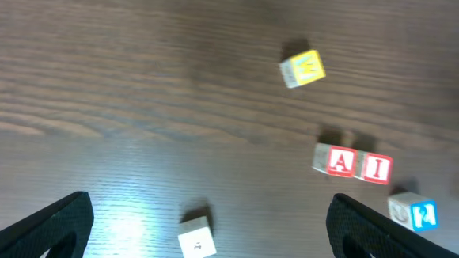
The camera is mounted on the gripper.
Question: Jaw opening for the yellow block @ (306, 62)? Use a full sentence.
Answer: Measured across, the yellow block @ (306, 62) comes to 1.2 in.

